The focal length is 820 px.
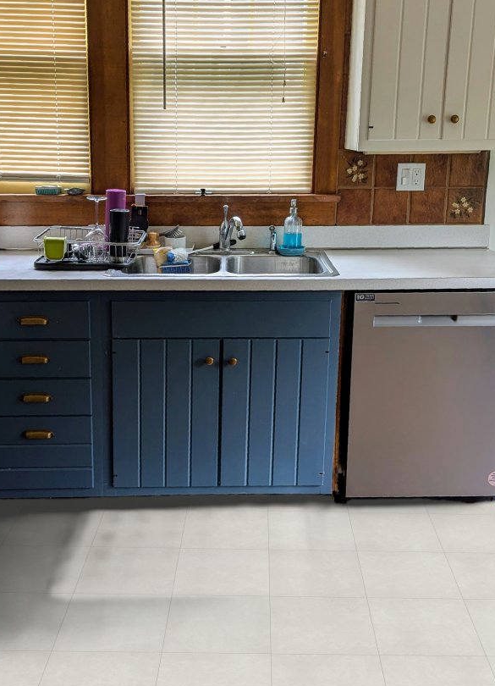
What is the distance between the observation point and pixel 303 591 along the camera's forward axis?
261 cm

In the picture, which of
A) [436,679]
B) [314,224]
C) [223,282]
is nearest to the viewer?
[436,679]

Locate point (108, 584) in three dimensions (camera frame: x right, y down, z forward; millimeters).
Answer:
(-442, 771, 2656)

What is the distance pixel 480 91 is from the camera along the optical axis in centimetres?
314

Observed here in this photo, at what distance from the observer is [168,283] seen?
2.91 meters

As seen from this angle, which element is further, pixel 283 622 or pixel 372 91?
pixel 372 91

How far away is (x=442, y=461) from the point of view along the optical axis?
123 inches

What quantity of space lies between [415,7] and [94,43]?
1.30m

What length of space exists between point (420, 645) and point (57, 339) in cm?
161

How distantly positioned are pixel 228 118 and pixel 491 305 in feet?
4.53

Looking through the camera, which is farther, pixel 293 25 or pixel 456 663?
pixel 293 25

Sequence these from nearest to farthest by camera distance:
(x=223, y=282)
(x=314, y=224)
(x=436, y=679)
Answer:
1. (x=436, y=679)
2. (x=223, y=282)
3. (x=314, y=224)

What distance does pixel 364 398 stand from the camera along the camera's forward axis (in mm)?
3043

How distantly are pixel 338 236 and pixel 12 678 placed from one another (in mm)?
2150

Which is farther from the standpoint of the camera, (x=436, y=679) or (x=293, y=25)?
(x=293, y=25)

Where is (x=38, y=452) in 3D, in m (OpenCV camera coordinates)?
(-0.78, 0.41, 3.11)

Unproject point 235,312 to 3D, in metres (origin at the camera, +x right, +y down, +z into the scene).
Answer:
(-0.04, -0.11, 2.97)

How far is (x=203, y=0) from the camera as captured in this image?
133 inches

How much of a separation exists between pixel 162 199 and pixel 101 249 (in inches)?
16.7

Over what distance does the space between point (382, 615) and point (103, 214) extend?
2009 millimetres

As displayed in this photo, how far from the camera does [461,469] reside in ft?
10.3

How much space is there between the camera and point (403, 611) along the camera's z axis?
2.50 meters

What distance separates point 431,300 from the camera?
2.95m
